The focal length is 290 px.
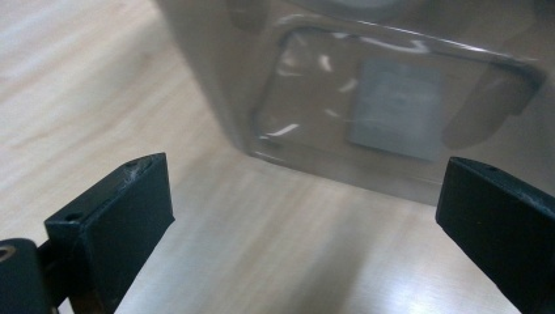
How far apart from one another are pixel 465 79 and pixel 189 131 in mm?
182

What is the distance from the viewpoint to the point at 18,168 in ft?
0.525

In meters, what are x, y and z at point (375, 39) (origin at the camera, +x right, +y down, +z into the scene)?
(0.071, -0.085, 0.205)

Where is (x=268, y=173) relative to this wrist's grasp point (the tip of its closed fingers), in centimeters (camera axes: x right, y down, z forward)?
(-1.4, 0.1, 4.3)

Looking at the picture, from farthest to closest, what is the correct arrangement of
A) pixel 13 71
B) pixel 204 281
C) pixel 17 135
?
pixel 13 71 > pixel 17 135 > pixel 204 281

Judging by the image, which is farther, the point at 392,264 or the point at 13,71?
the point at 13,71

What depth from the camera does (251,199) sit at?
150 millimetres

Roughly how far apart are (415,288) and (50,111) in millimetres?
231

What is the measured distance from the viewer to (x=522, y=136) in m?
0.166

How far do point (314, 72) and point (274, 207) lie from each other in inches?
3.84

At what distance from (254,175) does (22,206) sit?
0.124 meters

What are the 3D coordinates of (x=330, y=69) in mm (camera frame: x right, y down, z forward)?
(36, -59, 192)

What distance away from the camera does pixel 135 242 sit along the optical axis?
0.237 feet

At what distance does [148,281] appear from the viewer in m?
0.132

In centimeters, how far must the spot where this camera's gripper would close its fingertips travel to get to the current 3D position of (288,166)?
4.5

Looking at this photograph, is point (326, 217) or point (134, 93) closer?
point (326, 217)

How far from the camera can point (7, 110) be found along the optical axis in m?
0.179

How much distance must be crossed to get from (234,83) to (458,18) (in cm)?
17.7

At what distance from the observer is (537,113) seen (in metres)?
0.173

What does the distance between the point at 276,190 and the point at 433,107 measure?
0.112 m

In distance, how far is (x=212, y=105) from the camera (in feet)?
0.588

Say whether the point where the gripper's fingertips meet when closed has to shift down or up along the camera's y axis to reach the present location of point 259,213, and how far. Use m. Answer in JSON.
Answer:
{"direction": "down", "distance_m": 0.022}

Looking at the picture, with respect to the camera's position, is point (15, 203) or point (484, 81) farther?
point (484, 81)

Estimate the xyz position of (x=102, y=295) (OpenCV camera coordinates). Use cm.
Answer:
(-3.8, 3.0, 6.1)

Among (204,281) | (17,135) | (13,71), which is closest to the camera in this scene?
(204,281)

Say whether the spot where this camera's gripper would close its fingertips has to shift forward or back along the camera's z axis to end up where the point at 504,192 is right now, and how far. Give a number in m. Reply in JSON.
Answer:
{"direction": "back", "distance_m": 0.046}

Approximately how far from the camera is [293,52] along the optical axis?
200 millimetres
